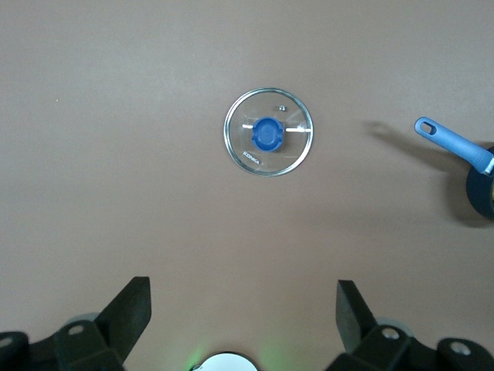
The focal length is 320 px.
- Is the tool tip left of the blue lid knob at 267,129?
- yes
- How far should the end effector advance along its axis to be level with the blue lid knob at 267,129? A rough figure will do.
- Depth-wise, along the approach, the blue lid knob at 267,129 lies in front of the fingers by 41 centimeters.
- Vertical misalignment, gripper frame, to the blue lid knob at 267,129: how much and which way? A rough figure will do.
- Looking through the wrist camera, the vertical separation between the gripper's forward line and the blue lid knob at 267,129 is 11 centimeters up.
